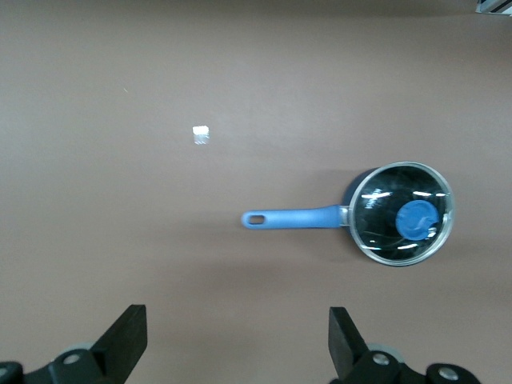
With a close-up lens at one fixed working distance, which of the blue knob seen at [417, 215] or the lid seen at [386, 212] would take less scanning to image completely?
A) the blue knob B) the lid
A)
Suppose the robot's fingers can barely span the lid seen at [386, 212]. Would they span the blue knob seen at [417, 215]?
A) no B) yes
B)
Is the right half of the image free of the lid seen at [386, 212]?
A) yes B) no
B)
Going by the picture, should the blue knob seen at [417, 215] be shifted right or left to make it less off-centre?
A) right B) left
B)
